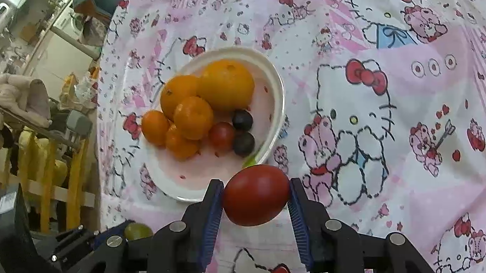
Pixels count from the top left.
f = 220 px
Quick one: is the red tomato at (257, 192) under 70 millimeters wide?

yep

Do you know how wide the dark round fruit at (243, 144) is? A rough figure will do.

22 millimeters

Guess how far the dark round fruit at (243, 144) is from the lens. A rough figure will do.

219 millimeters

Compute the norm of the vector from the cherry tomato at (221, 133) to the bowl at (184, 181). A rough figure will do.

73 millimeters

